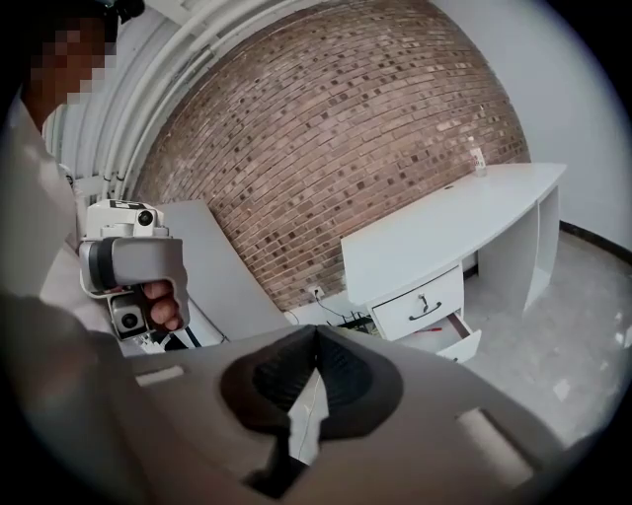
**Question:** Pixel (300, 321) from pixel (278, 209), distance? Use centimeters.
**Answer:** 95.4 cm.

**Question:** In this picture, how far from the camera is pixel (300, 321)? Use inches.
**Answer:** 49.1 in.

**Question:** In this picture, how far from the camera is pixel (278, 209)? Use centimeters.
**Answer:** 95.3 cm.

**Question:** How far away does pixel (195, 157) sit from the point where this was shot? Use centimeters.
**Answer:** 86.5 cm.

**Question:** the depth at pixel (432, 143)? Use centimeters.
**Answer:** 66.3 cm.

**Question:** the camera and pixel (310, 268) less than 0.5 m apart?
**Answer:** No.

